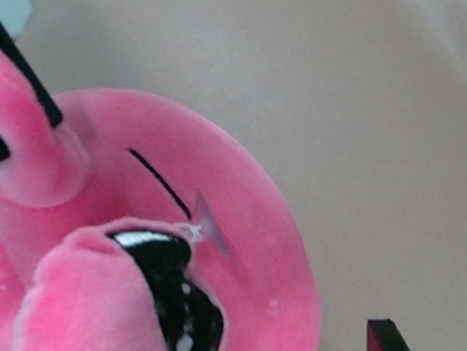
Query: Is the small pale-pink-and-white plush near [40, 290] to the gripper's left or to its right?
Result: left
